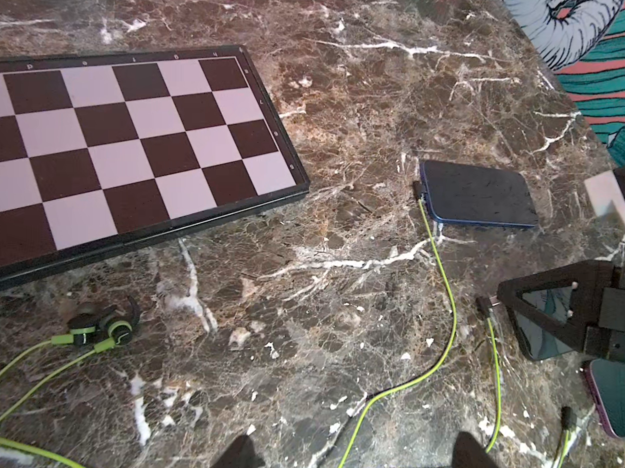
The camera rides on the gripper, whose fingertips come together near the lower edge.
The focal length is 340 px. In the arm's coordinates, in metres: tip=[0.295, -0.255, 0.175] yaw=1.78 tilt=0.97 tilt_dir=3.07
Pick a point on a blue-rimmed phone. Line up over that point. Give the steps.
Blue-rimmed phone: pixel (478, 196)
Where the gripper would land: (267, 439)
Gap right in the picture ≈ 0.209 m
Gap up in the picture ≈ 0.229 m
Picture right, in the arm's axes = (cos(yaw), sin(yaw)) = (cos(1.78), sin(1.78)) = (-0.208, 0.978)
Picture up, in the arm's axes = (-sin(yaw), cos(yaw)) = (-0.978, -0.208)
Move = gap right * picture right + gap up * picture up = 0.209 * (-0.208, 0.978) + 0.229 * (-0.978, -0.208) = (-0.267, 0.157) m
Goal = tip + move = (0.295, -0.255) + (-0.267, 0.157) = (0.028, -0.098) m
Length of the move = sqrt((-0.267)^2 + 0.157^2) = 0.310 m
Already lined up (within 0.02 m)? 0.310 >= 0.02, so no
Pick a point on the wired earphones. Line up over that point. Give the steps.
Wired earphones: pixel (120, 333)
Where the gripper would land: (267, 439)
Gap right in the picture ≈ -0.097 m
Gap up in the picture ≈ 0.056 m
Picture right, in the arm's axes = (cos(yaw), sin(yaw)) = (cos(1.78), sin(1.78)) = (-0.208, 0.978)
Picture up, in the arm's axes = (-sin(yaw), cos(yaw)) = (-0.978, -0.208)
Move = gap right * picture right + gap up * picture up = -0.097 * (-0.208, 0.978) + 0.056 * (-0.978, -0.208) = (-0.035, -0.107) m
Goal = tip + move = (0.295, -0.255) + (-0.035, -0.107) = (0.260, -0.362) m
Length of the move = sqrt((-0.035)^2 + (-0.107)^2) = 0.113 m
Already lined up (within 0.02 m)? 0.113 >= 0.02, so no
